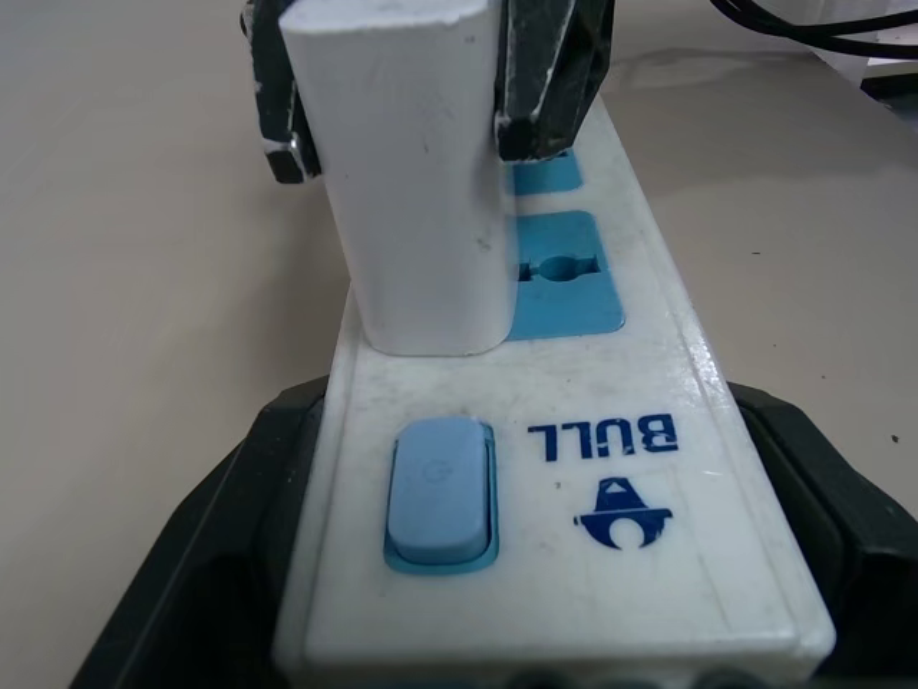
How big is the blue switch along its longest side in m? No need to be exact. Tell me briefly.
I'd guess 0.02 meters.
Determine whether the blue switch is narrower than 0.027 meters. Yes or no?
yes
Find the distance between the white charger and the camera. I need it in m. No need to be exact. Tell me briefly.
The camera is 0.06 meters from the white charger.
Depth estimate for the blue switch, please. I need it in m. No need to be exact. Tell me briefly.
Depth: 0.06 meters.
